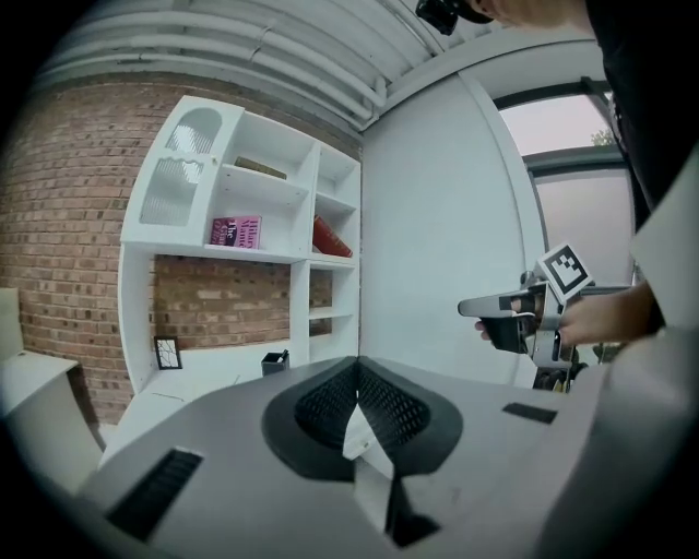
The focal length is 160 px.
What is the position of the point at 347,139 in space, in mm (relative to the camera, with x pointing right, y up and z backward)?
(-47, 1276, -1252)

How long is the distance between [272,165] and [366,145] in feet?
3.265

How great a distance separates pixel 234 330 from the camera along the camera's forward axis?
28.50 inches

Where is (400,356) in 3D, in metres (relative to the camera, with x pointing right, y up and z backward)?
(0.309, -0.515, -1.001)

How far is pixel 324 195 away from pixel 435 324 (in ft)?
2.934

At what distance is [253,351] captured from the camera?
715 millimetres

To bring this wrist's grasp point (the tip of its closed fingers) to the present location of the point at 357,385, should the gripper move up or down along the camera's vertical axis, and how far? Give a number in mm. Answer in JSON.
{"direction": "down", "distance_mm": 19}

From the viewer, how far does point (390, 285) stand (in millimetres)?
1092

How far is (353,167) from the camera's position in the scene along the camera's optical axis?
91.8cm

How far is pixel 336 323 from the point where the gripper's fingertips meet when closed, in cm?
90.5

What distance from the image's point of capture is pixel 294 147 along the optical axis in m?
0.736

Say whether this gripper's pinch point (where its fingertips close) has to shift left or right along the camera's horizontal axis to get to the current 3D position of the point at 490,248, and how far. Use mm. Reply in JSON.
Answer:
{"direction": "right", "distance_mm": 651}

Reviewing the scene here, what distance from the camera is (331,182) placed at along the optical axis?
105.1 cm

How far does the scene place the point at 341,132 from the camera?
3.944ft

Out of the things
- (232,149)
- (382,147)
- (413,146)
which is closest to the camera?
(232,149)

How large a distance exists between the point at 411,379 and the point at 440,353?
93.9cm

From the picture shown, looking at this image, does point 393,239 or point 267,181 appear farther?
point 393,239

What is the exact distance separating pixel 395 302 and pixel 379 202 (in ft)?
2.477

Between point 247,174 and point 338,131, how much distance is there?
1.139 m

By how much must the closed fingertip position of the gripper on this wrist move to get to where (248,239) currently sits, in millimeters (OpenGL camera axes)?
(-442, 214, -501)

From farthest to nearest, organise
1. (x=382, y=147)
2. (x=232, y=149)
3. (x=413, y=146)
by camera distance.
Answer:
(x=382, y=147) → (x=413, y=146) → (x=232, y=149)

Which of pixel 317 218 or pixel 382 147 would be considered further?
pixel 382 147

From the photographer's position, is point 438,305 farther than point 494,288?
Yes

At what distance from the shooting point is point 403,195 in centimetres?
102.7

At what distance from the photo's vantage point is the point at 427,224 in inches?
35.60

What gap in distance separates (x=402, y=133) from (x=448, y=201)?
2.446 ft

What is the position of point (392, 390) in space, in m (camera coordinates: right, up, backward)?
(0.019, -0.054, -0.070)
